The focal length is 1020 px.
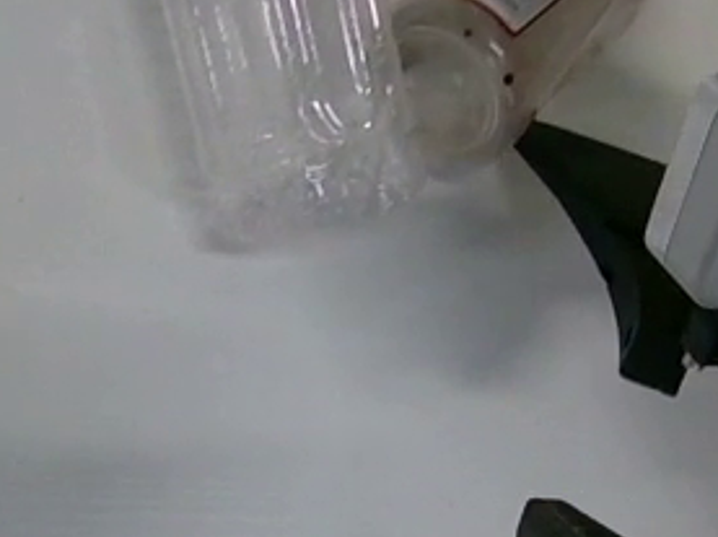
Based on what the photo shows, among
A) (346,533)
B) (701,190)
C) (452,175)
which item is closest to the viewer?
(701,190)

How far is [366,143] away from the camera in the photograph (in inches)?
11.80

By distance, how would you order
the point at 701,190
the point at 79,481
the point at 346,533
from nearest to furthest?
the point at 701,190 → the point at 79,481 → the point at 346,533

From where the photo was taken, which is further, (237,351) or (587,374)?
(587,374)

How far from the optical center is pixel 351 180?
11.97 inches

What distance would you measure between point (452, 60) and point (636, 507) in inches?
8.65

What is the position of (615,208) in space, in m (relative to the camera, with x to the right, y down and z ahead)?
(0.079, -0.018, 0.324)

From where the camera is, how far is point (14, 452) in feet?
0.884

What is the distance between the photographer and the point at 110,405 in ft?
0.942

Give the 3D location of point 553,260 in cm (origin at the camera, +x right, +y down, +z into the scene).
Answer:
(7.4, -0.2, 39.9)

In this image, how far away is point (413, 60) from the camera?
0.315 meters

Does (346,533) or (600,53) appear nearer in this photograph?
(346,533)

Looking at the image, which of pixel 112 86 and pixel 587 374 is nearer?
pixel 112 86

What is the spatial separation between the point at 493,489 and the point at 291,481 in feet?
0.302

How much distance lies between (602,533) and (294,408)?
0.210 meters

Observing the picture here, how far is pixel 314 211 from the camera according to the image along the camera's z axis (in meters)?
0.312

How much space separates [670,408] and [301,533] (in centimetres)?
19.4

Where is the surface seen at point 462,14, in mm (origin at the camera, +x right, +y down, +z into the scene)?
(30, -74, 315)

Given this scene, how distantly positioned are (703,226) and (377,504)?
18.0 cm

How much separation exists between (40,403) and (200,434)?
0.172 feet

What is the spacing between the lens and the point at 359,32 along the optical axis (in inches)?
11.47

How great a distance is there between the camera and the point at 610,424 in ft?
1.379

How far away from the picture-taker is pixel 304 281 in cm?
32.9
